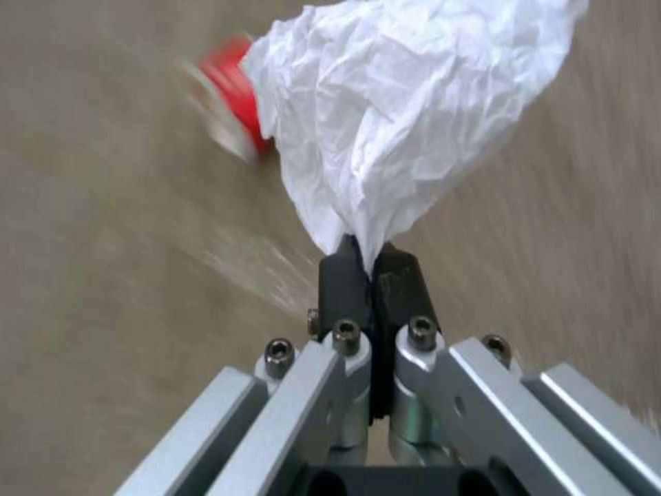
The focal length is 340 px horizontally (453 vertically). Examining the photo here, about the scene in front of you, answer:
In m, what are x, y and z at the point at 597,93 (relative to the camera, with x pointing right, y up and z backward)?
(0.225, 0.099, -0.284)

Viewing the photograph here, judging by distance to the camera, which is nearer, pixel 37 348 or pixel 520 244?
pixel 520 244

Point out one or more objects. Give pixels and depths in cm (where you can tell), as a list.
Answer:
- crumpled white tissue (414, 116)
- carton (231, 89): 34.6 cm

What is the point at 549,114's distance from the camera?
29.2cm

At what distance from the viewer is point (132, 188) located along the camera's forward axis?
470 mm

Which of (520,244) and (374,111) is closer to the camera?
(374,111)

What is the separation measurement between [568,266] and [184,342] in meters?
0.35

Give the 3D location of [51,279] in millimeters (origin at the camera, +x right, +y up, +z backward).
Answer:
(-388, -32, -465)

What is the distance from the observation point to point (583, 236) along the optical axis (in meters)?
0.25

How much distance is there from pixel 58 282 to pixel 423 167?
1.753 ft

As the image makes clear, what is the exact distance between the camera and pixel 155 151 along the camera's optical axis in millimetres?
479

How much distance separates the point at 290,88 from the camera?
4.90 inches

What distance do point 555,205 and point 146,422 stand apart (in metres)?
0.40

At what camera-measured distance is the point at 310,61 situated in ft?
0.40

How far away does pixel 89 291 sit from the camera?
1.407ft

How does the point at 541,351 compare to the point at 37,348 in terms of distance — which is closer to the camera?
the point at 541,351

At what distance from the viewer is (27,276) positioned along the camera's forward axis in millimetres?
487

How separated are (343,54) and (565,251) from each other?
226 mm
